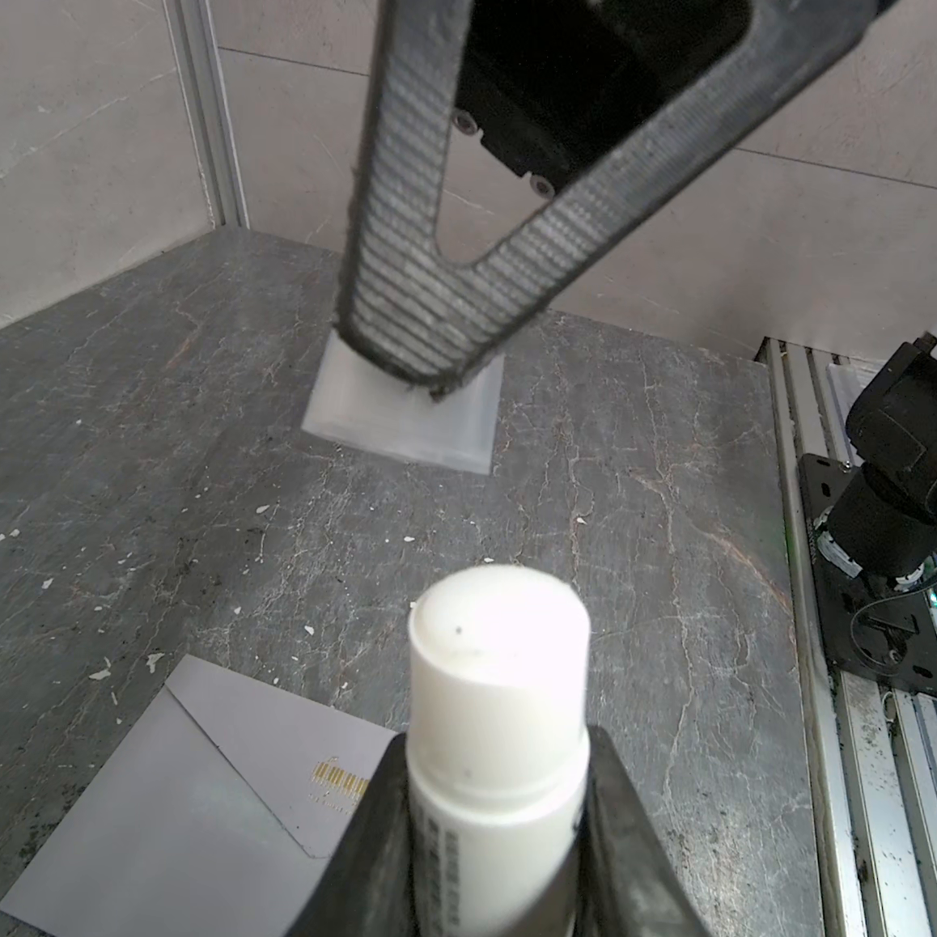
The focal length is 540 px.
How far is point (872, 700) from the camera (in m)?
0.324
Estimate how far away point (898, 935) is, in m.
0.242
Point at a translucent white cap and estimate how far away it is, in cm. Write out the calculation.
Location: (498, 625)
Opposite edges: (411, 686), (585, 687)
Size in the image = √((585 − 411)² + (687 − 686)²) = 174 px
Physical size ≈ 2.1 cm
Distance = focal length × physical size / size in the image = 540 × 2.1 / 174 = 6.5 cm
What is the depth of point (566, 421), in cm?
48.9
